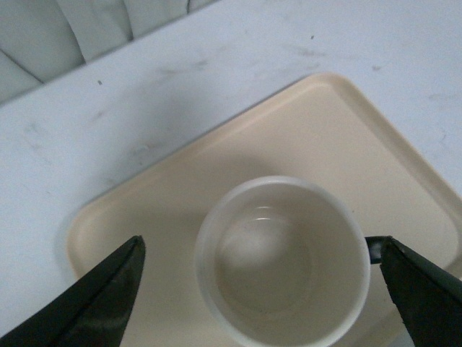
Ignoring sideways offset, the plate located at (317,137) is ahead of the fingertips along the approach axis by 18 cm.
I need to move sideways to line up with the mug, and the move is 3 cm right.
Looking through the wrist camera, the vertical separation between the gripper's forward line and the mug is 11 cm down.
Seen from the wrist camera, the plate is offset from the fingertips by 7 cm right.
Relative to the camera, the mug sits at a depth of 24 cm.
